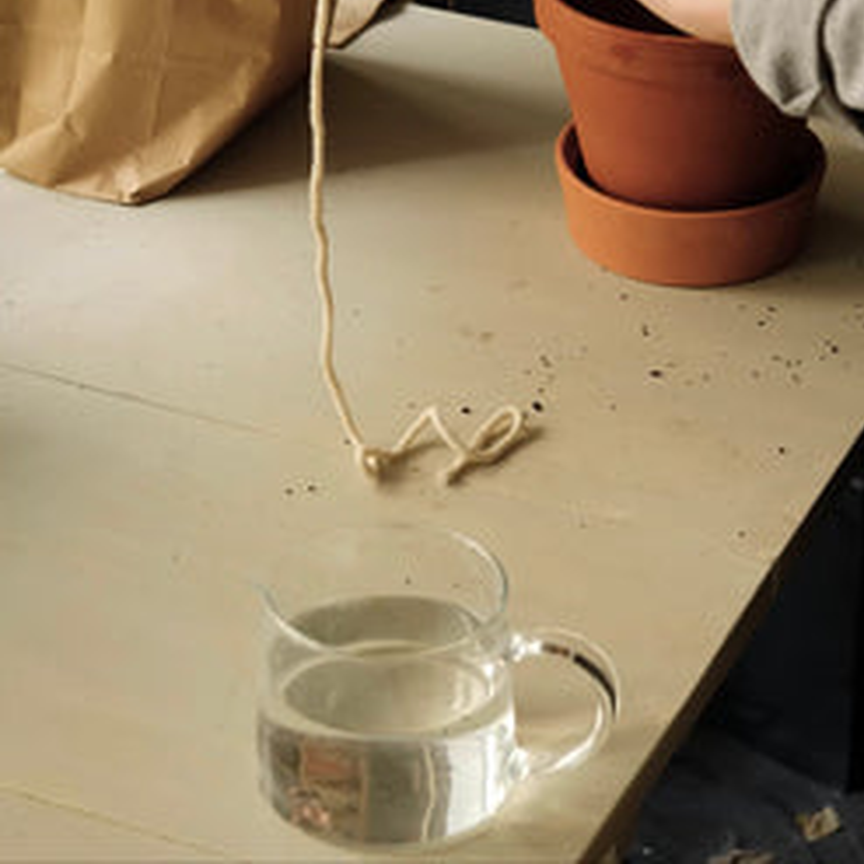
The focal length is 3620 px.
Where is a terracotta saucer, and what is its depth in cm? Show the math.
Position in the image: (687, 229)
Edge pixels: (568, 222), (806, 229)
Apparent size = sqrt((806 - 568)^2 + (229 - 222)^2) = 238 px
Physical size ≈ 12.3 cm
Depth = focal length * physical size / apparent size = 3620 * 12.3 / 238 = 187.1 cm
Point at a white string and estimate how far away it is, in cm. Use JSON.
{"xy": [316, 208], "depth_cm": 171.7}
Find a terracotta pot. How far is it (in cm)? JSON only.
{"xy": [666, 85], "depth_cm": 185.3}
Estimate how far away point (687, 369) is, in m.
1.805
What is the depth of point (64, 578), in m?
1.641
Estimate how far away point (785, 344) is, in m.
1.830
